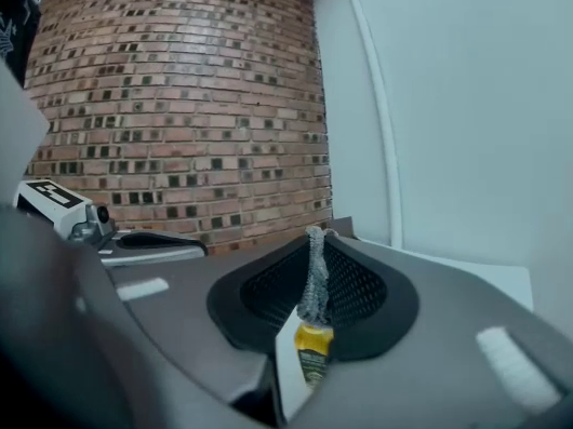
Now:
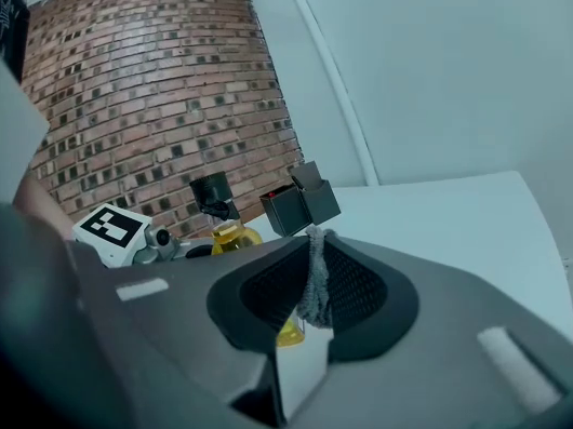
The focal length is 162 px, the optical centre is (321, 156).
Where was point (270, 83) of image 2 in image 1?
[318, 117]
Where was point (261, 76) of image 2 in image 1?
[311, 107]
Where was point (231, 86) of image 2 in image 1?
[282, 112]
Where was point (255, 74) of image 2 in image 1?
[307, 104]
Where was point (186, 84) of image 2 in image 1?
[240, 100]
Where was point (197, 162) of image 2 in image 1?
[233, 179]
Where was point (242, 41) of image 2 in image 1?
[301, 68]
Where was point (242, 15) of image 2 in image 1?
[305, 41]
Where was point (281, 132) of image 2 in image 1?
[317, 167]
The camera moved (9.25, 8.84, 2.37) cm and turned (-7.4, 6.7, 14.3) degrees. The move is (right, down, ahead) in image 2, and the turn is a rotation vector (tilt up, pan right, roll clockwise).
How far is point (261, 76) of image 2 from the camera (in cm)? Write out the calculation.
In image 1: (311, 107)
Lens distortion: too large to triangulate
Depth by eye ≈ 78.7 cm
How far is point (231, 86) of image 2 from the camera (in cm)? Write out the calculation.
In image 1: (282, 112)
Lens distortion: too large to triangulate
Depth by eye ≈ 68.6 cm
